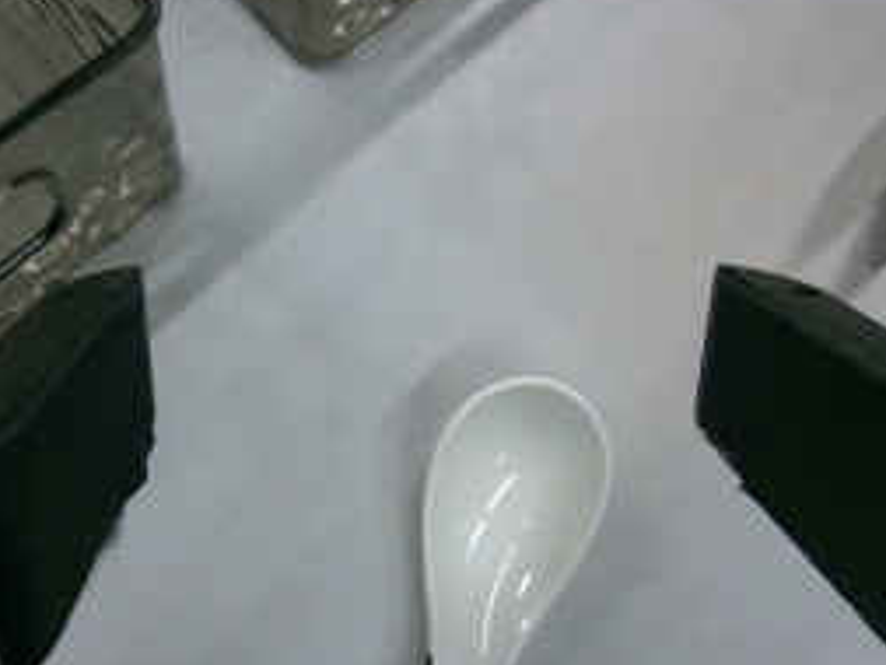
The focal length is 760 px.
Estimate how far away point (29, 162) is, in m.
0.134
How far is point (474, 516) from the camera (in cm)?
18.6
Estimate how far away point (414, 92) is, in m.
0.223
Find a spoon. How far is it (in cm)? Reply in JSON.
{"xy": [520, 467], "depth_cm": 18.9}
